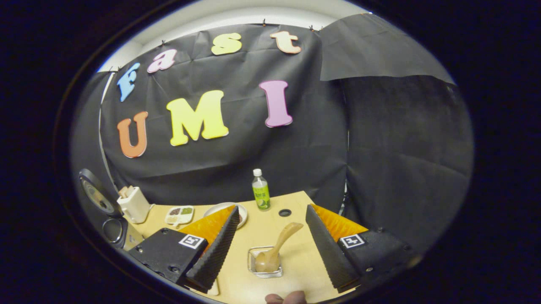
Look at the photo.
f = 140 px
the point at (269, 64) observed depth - 0.668 m
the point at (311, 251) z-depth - 0.296 m
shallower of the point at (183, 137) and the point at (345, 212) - the point at (183, 137)
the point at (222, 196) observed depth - 0.773 m
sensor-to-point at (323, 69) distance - 0.649 m
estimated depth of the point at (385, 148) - 0.511 m
